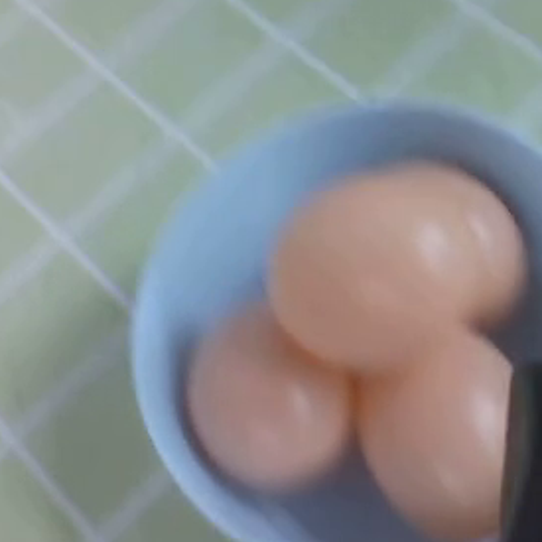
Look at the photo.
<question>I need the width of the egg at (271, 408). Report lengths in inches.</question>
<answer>1.7 in</answer>
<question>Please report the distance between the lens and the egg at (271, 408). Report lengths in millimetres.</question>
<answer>267 mm</answer>
